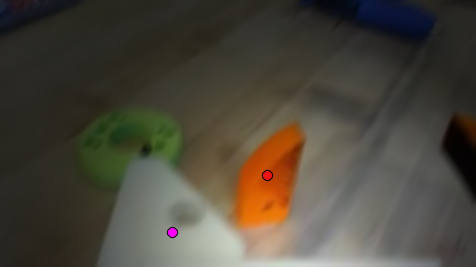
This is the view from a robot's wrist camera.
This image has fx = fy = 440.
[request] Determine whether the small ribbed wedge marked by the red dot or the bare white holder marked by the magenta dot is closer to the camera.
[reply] the bare white holder
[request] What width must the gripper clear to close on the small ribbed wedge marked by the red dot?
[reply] ~4.3 cm
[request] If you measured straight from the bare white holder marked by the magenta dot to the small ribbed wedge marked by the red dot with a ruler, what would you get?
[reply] ~21.7 cm
